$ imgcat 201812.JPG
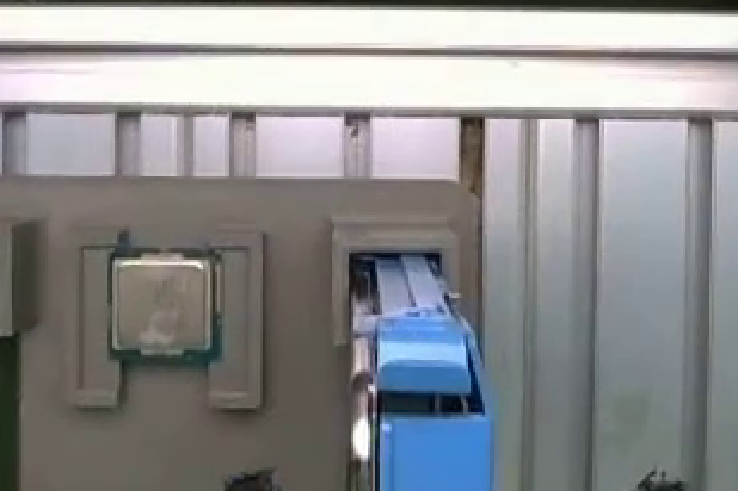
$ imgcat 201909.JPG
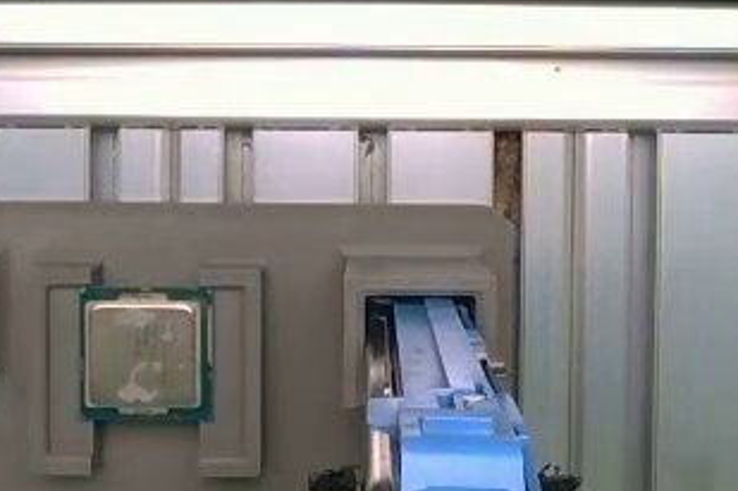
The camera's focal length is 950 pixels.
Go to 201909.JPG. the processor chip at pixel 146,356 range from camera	25.9 centimeters
